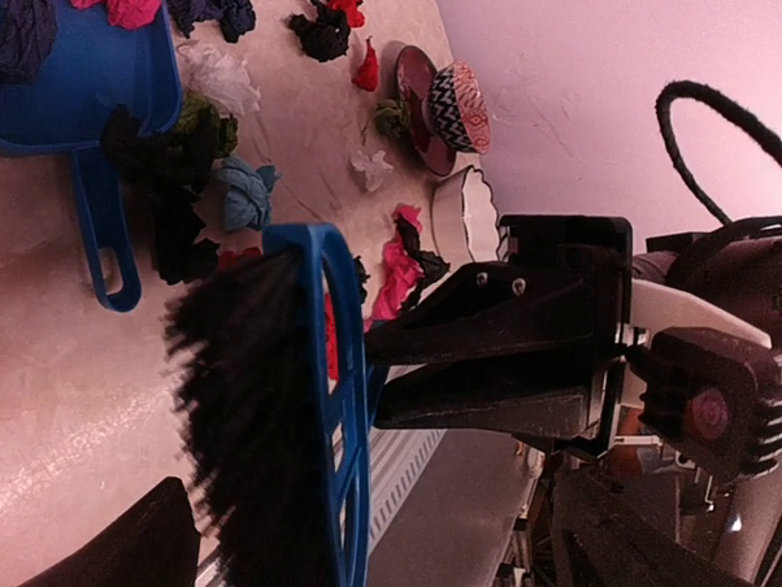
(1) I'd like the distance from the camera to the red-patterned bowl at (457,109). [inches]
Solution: 18.0
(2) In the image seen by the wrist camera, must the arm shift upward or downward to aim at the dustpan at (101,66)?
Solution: up
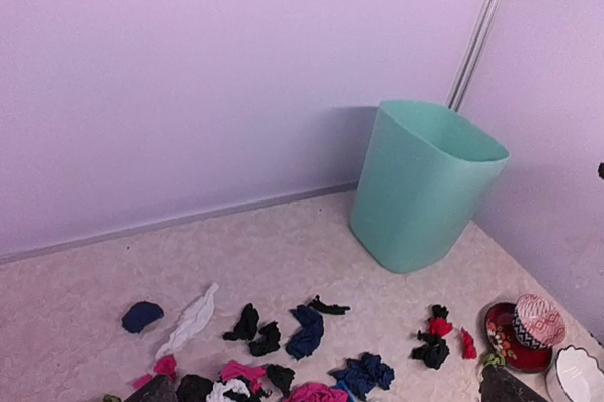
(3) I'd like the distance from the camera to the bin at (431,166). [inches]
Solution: 19.5
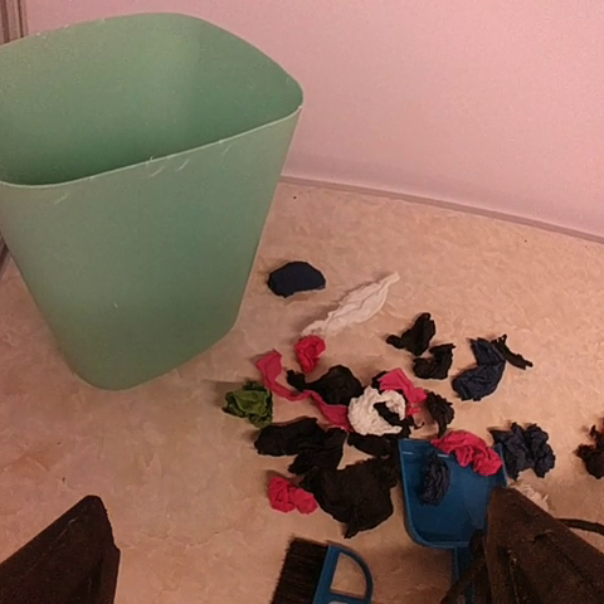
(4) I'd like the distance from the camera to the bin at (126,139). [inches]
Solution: 15.1
